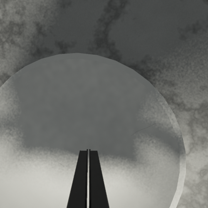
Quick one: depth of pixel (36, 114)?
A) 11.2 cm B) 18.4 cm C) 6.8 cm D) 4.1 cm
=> A)
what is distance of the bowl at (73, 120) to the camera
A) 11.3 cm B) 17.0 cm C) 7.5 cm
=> A)
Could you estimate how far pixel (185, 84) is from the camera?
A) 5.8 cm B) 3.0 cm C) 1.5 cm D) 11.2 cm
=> D)
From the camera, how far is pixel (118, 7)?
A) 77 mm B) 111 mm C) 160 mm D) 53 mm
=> B)
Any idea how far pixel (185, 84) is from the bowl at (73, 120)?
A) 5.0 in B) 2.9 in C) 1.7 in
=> B)
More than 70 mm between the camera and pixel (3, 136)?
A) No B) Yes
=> B)
